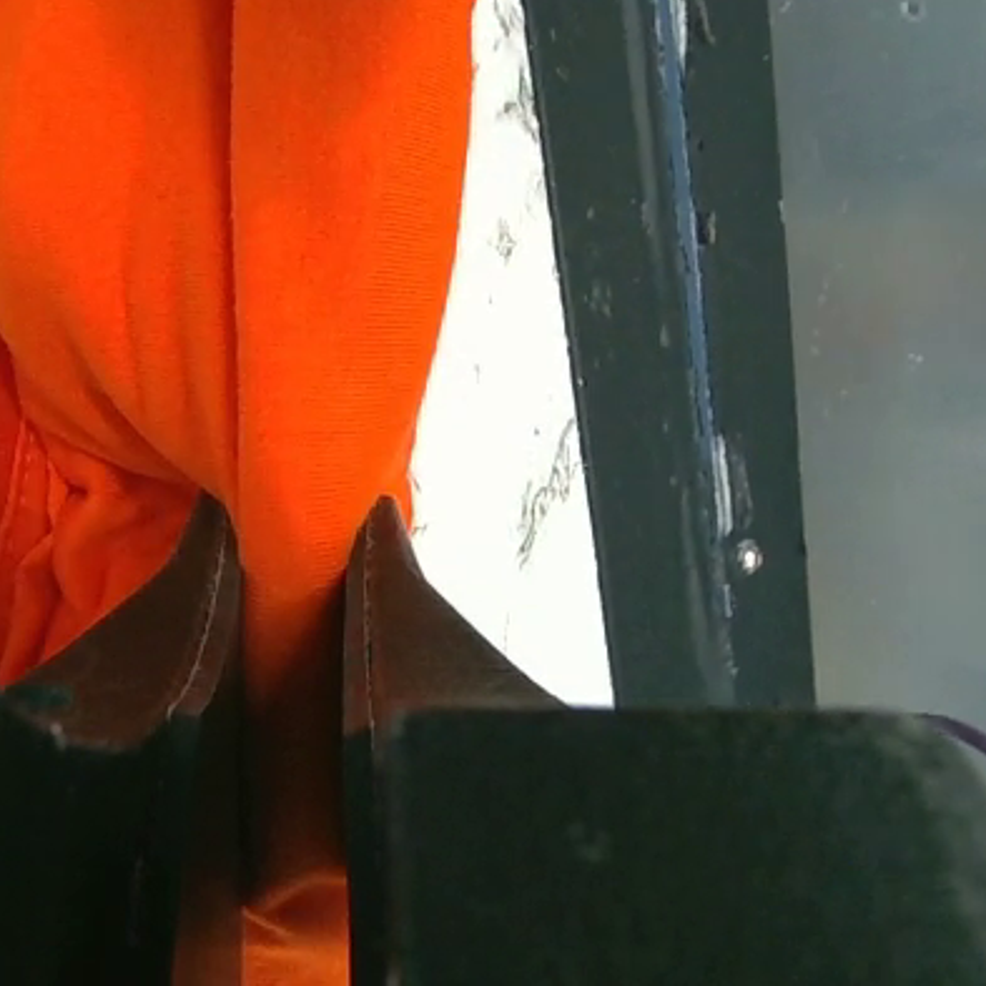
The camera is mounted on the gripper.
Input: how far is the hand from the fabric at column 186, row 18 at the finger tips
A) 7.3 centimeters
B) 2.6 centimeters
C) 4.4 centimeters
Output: A)
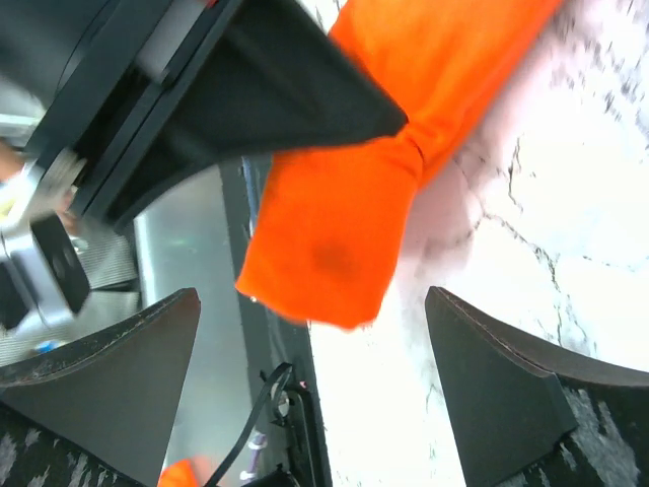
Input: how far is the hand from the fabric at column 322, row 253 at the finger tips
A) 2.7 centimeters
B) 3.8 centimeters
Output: A)
